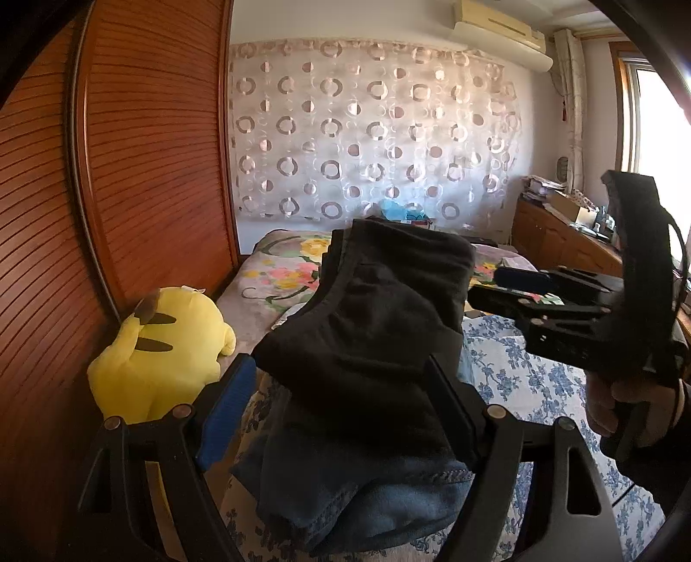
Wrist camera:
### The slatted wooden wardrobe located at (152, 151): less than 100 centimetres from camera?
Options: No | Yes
Yes

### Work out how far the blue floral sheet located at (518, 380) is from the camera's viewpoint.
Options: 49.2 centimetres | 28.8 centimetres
28.8 centimetres

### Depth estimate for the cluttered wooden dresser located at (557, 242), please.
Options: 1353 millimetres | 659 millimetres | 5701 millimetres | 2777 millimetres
1353 millimetres

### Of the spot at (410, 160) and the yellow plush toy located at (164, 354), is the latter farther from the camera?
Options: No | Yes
No

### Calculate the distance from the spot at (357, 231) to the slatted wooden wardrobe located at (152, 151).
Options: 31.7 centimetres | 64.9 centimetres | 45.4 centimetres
64.9 centimetres

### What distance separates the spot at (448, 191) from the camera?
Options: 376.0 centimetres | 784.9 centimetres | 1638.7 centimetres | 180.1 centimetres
180.1 centimetres

